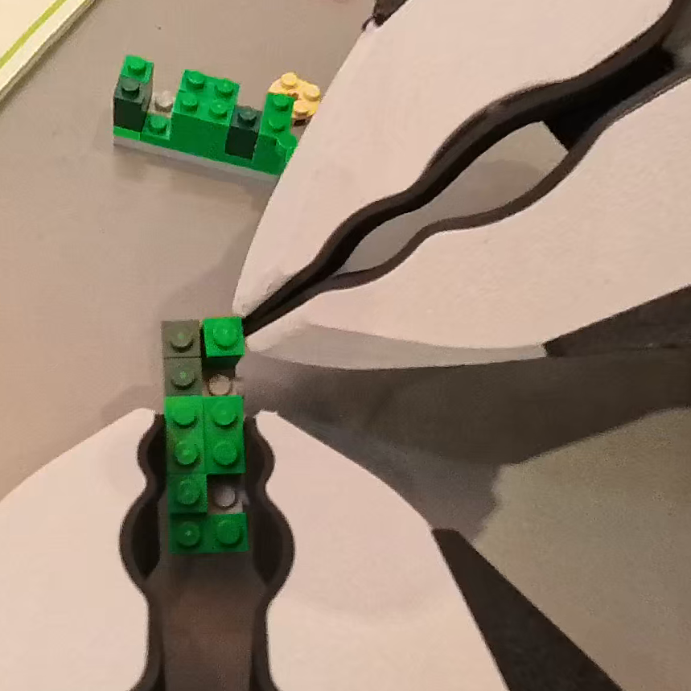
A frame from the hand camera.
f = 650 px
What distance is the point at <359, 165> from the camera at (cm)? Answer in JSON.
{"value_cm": 12.0}
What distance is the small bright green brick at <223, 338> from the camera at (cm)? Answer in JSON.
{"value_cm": 13.2}
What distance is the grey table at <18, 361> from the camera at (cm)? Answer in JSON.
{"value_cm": 14.8}
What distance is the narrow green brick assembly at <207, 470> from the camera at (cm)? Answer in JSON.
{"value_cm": 12.5}
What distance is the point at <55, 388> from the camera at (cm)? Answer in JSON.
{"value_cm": 14.8}
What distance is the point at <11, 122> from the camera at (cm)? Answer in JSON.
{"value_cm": 18.4}
